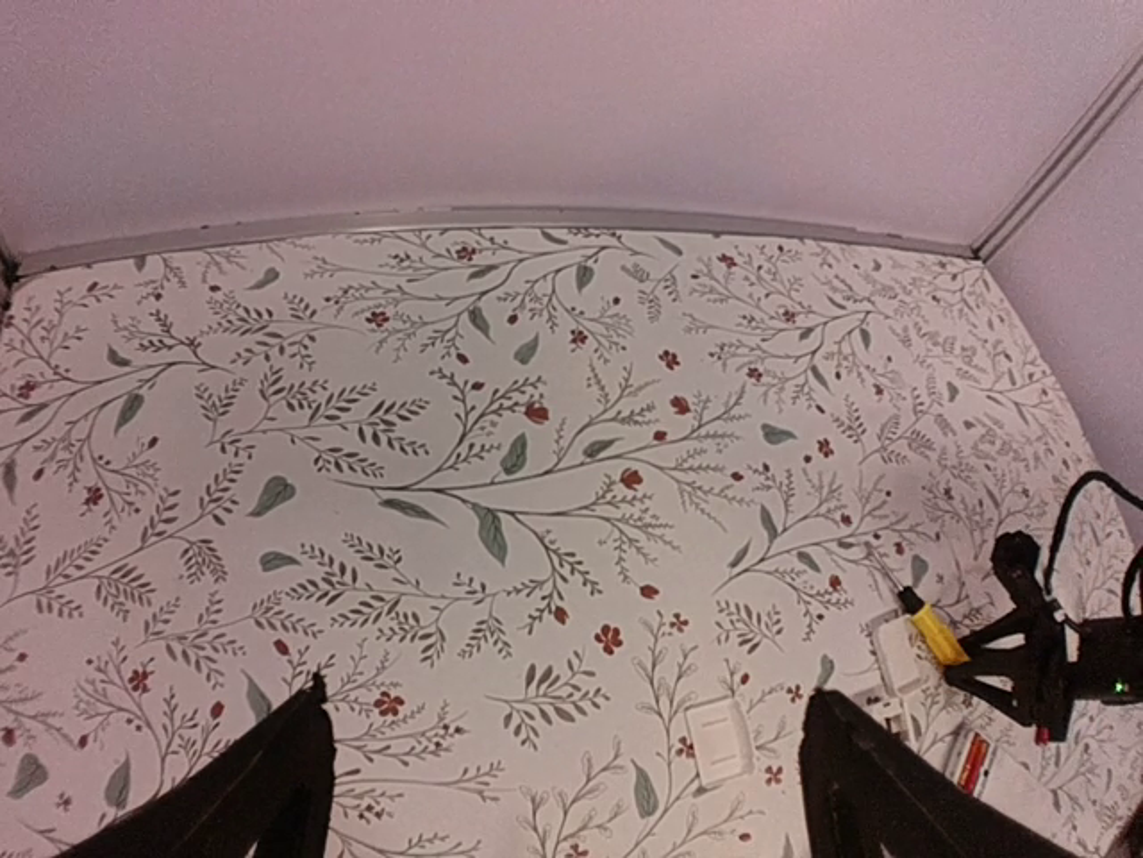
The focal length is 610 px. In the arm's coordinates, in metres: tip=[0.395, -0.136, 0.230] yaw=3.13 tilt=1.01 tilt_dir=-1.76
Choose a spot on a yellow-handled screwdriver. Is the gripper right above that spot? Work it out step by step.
Yellow-handled screwdriver: pixel (938, 635)
Going straight down, the gripper lands at: (449, 741)
Error right in the image ≈ 0.340 m
Error up in the image ≈ 0.051 m
Image right, in the arm's axes = (cos(yaw), sin(yaw)) = (cos(3.13), sin(3.13)) = (-1.000, 0.012)
Image up, in the arm's axes = (-sin(yaw), cos(yaw)) = (-0.012, -1.000)
Move = error right × image right + error up × image up = 0.340 × (-1.000, 0.012) + 0.051 × (-0.012, -1.000) = (-0.341, -0.047) m
New position = tip + move = (0.395, -0.136) + (-0.341, -0.047) = (0.054, -0.183) m
Distance to move = √((-0.341)² + (-0.047)²) = 0.344 m
Lined up (within 0.02 m)? 0.344 ≥ 0.02, so no
